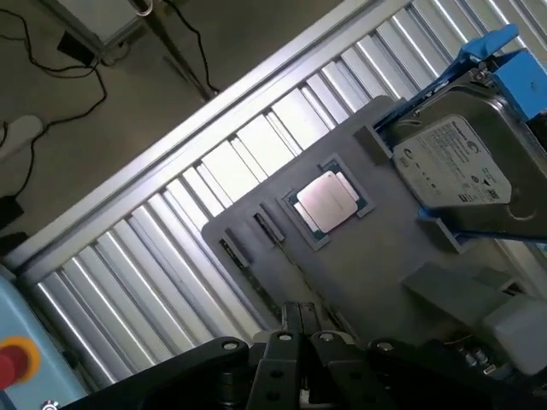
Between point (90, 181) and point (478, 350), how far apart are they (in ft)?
4.075

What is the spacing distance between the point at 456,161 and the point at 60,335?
1.167ft

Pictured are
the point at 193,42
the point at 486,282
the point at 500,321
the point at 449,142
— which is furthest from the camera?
the point at 193,42

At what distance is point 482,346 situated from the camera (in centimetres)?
23.3

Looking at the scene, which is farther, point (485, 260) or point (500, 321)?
point (485, 260)

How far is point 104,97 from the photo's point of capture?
1.178 m

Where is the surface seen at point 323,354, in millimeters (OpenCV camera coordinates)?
(15, 42, 97)

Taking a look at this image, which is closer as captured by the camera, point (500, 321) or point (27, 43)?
point (500, 321)

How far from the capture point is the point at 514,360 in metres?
0.159

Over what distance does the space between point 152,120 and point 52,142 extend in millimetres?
371

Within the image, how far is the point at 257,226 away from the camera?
10.89 inches

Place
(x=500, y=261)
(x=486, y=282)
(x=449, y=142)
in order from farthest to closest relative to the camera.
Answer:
1. (x=500, y=261)
2. (x=486, y=282)
3. (x=449, y=142)

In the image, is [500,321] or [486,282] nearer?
[500,321]

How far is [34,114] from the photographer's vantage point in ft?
3.896

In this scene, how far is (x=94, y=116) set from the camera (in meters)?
1.179

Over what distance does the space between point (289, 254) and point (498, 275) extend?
0.568ft

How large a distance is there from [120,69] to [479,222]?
1.270 meters

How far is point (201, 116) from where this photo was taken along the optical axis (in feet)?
1.001

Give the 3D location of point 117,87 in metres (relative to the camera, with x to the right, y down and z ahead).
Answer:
(-0.547, -0.428, 1.176)

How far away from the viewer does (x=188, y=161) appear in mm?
307

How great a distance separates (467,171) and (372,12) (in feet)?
0.625

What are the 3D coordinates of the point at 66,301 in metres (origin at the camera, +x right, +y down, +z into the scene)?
(-0.191, 0.086, 0.308)

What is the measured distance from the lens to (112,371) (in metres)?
0.308
